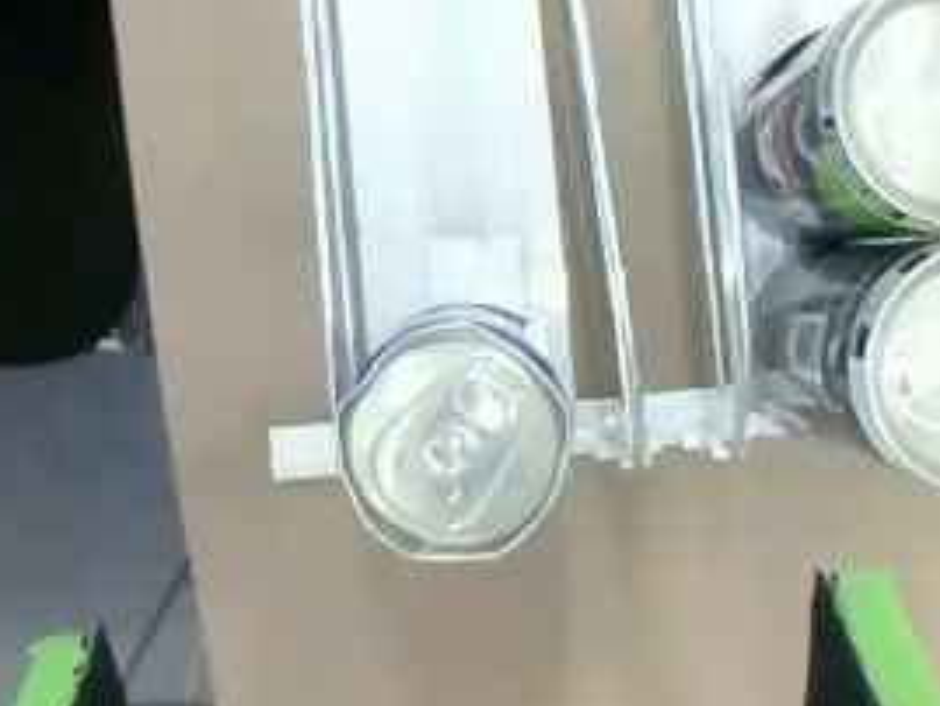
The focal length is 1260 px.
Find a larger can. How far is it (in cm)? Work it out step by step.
Pixel: (459, 410)
Endpoints: (340, 431), (571, 431)
Size in the image = 571 - 340 = 231 px
Actual size ~ 4.9 cm
Depth = focal length * actual size / size in the image = 1260 * 4.9 / 231 = 26.7 cm
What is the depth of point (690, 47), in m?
0.404
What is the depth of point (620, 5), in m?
0.407
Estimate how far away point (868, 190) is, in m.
0.263
